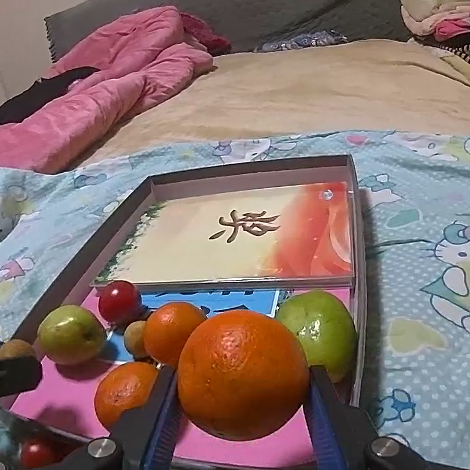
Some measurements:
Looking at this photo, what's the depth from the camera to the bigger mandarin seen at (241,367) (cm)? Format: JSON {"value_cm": 9.8}
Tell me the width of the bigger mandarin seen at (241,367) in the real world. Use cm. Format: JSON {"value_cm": 3.8}
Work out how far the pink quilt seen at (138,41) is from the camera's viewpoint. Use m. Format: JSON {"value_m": 1.403}
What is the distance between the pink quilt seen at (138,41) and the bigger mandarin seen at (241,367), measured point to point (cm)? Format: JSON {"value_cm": 176.6}
